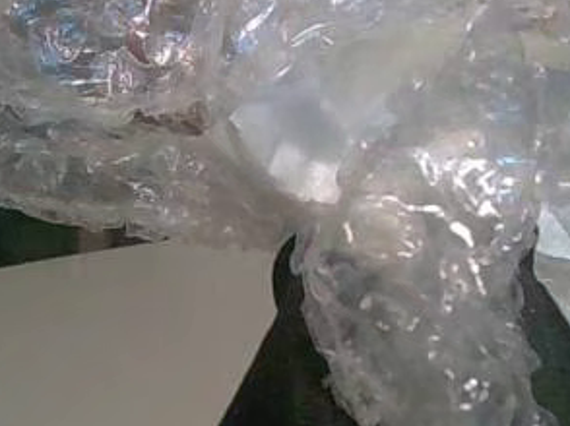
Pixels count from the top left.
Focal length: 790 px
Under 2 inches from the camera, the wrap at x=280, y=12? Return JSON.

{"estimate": false}

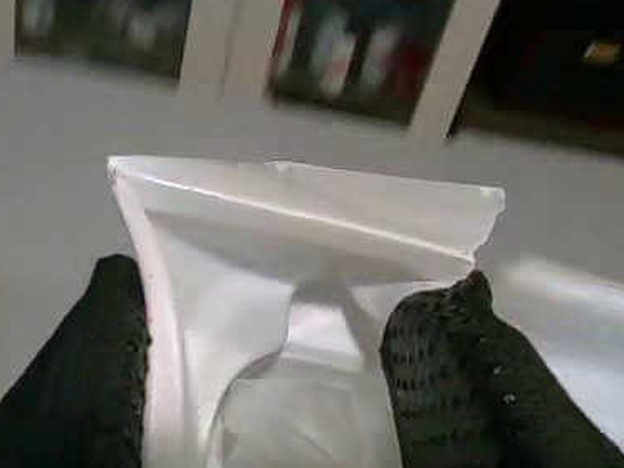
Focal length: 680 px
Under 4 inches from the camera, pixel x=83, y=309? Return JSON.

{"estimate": true}

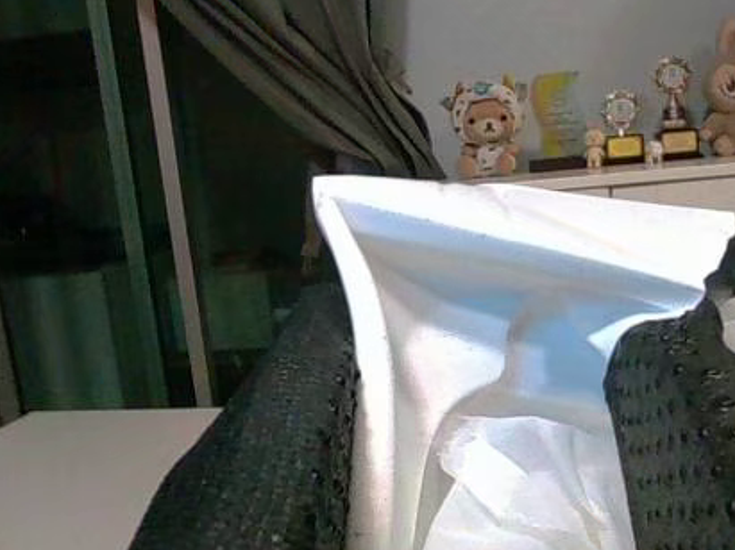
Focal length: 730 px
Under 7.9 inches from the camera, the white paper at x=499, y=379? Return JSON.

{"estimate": true}

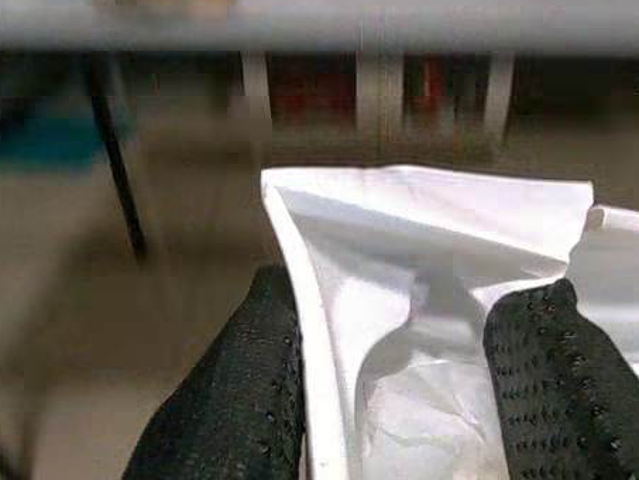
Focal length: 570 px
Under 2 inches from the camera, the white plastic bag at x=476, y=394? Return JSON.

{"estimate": false}

